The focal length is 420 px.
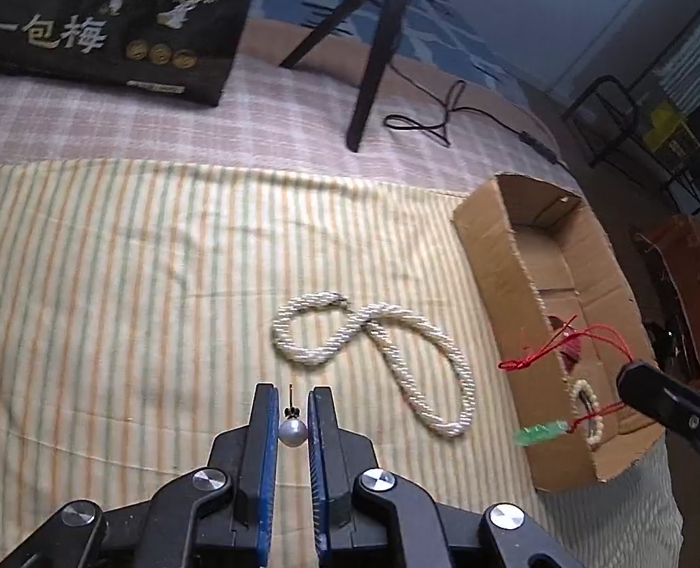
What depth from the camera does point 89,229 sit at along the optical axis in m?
0.22

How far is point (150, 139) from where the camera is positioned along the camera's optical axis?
0.27m

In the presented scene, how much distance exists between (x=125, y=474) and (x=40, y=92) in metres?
0.30

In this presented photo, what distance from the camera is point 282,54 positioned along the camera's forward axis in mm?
406

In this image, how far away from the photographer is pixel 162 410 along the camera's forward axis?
0.20 m

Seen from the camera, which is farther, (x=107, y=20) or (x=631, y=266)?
(x=631, y=266)

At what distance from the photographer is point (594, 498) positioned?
0.31 m

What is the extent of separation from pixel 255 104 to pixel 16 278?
250 millimetres

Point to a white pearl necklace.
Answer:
[397,362]

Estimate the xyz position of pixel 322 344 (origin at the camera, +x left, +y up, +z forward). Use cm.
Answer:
(1.7, -3.7, 25.7)

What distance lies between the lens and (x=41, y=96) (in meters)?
0.24

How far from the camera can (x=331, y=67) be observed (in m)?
0.43

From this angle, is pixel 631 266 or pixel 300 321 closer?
pixel 300 321

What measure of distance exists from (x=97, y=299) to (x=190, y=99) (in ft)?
0.64

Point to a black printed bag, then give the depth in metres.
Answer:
(117, 12), 0.232 metres

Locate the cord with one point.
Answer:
(554, 342)

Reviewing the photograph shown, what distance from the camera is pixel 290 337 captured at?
0.25 meters

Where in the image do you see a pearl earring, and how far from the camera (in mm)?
[292, 430], 116 mm

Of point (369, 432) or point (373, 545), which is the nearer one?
point (373, 545)

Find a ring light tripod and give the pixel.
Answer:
[377,46]

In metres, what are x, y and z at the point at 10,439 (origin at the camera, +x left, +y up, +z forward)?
(0.166, -0.079, 0.148)

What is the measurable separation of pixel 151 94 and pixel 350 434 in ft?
1.06

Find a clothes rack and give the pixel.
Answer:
(697, 92)
